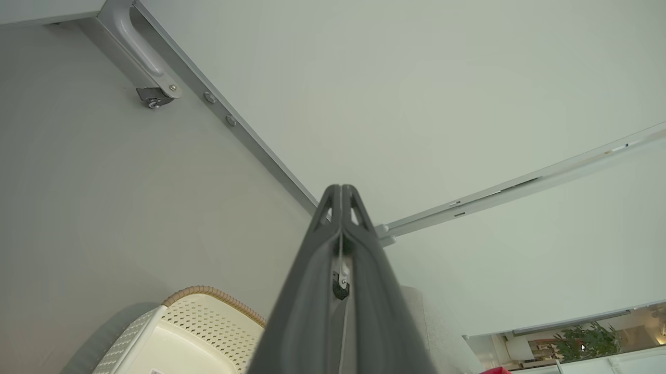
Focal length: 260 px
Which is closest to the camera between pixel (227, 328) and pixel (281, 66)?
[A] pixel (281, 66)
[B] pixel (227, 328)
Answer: [B] pixel (227, 328)
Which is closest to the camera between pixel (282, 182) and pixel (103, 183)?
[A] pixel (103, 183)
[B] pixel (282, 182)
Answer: [A] pixel (103, 183)
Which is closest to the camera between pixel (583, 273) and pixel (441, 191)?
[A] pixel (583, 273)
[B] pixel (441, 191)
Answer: [B] pixel (441, 191)
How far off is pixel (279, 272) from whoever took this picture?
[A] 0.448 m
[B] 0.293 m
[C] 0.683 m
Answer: [C] 0.683 m
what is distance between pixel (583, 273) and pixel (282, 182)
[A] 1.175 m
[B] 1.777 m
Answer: [A] 1.175 m
